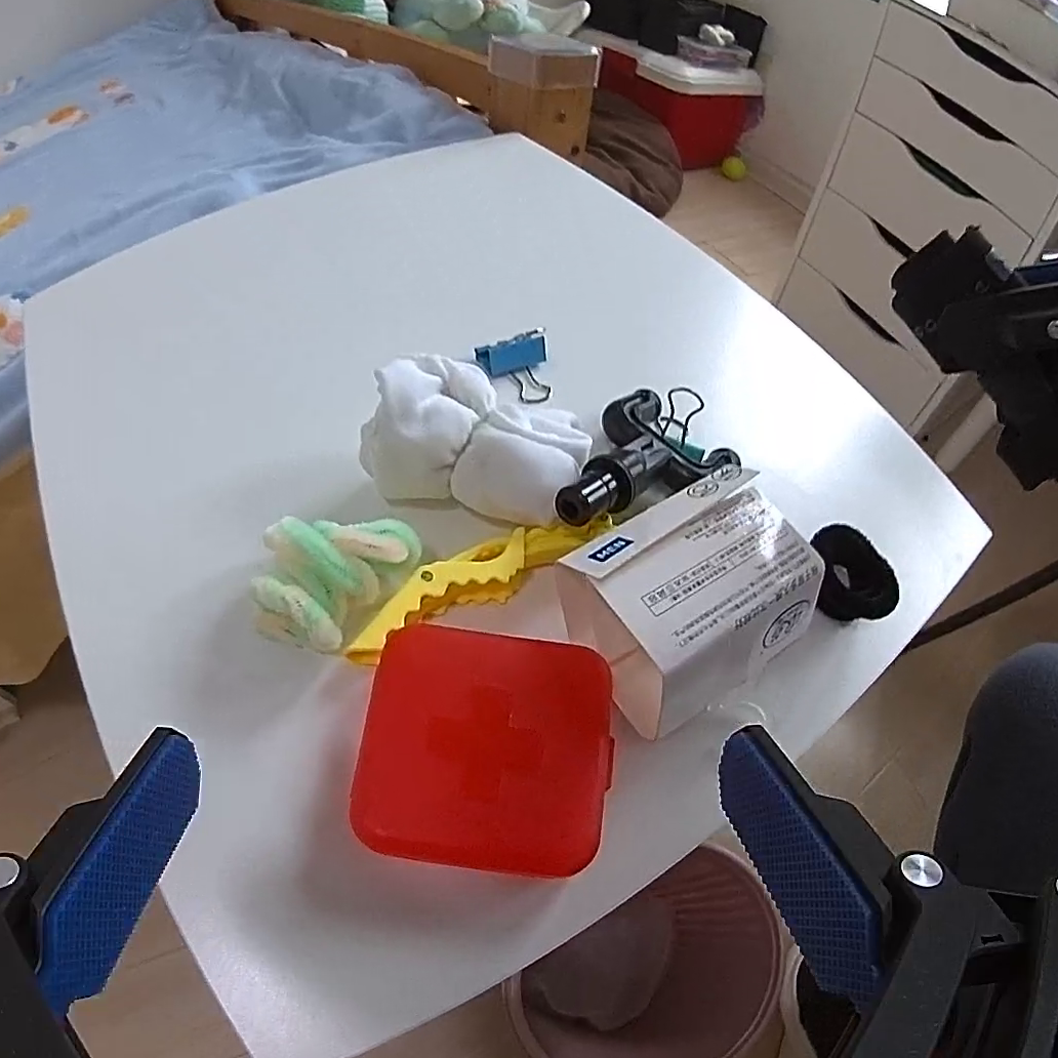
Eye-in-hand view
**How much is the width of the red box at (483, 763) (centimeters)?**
6.2

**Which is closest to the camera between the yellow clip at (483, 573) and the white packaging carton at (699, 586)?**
white packaging carton

